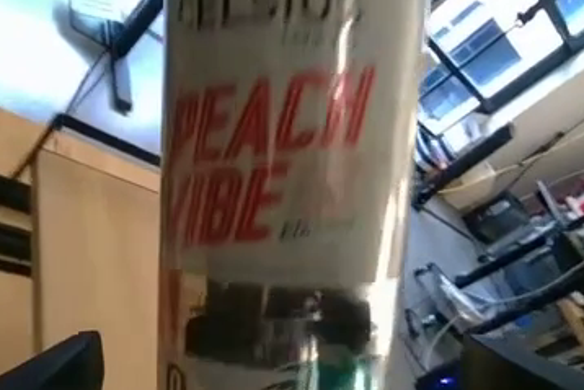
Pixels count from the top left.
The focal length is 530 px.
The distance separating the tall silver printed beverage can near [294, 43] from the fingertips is 2 inches.
